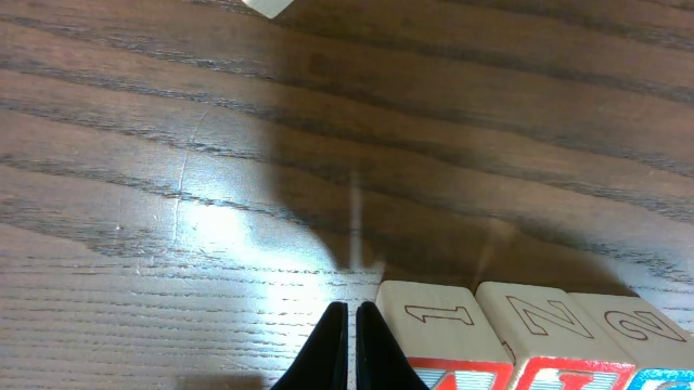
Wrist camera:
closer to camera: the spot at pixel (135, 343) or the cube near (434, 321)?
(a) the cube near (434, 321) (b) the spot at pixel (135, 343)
a

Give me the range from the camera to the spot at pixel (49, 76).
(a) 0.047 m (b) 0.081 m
b

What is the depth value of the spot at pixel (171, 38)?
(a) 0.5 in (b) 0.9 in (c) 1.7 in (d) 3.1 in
d

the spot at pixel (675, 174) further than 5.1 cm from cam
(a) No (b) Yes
b

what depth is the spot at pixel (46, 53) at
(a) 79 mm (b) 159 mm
a

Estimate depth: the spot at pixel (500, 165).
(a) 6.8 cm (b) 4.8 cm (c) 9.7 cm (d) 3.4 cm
c

